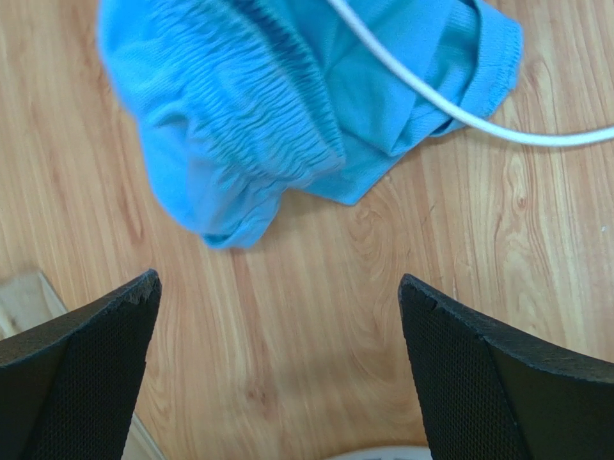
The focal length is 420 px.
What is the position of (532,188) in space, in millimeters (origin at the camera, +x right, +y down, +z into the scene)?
(127, -23, 242)

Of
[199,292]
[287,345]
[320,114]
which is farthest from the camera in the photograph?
[199,292]

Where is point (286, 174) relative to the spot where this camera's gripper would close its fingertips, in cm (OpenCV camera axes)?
(0.0, -4.8, 5.9)

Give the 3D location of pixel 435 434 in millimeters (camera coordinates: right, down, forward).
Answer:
(36, 58, 119)

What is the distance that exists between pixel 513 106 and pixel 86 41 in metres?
0.332

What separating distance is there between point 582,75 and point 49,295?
446 millimetres

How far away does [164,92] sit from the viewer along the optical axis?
17.6cm

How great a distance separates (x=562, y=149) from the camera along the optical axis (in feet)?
0.771

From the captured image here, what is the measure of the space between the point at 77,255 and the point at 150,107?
25.5 cm

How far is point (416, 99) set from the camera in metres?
0.233

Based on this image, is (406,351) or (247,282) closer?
(406,351)

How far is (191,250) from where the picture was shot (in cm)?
32.8

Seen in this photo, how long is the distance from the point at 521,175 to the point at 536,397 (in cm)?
19.8

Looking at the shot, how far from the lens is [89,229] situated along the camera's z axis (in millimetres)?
364

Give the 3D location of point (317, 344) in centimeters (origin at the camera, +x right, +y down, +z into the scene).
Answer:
(0.7, 8.2, 29.8)

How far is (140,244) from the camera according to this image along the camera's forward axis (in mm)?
345

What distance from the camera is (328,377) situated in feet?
0.980

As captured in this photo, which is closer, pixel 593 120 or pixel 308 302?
pixel 593 120

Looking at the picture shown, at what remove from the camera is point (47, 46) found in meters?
0.358

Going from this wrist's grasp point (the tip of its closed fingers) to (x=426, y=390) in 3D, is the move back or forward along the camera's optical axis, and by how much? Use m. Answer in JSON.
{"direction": "back", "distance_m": 0.023}

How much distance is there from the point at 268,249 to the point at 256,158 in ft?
0.392

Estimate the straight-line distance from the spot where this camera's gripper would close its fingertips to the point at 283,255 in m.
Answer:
0.151

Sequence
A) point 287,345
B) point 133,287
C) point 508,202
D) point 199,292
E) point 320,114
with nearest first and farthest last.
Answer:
1. point 133,287
2. point 320,114
3. point 508,202
4. point 287,345
5. point 199,292

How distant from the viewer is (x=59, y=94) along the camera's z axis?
0.359m

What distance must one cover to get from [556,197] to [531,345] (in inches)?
7.07

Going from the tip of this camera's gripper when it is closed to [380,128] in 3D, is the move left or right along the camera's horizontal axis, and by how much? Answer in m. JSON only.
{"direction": "right", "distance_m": 0.051}
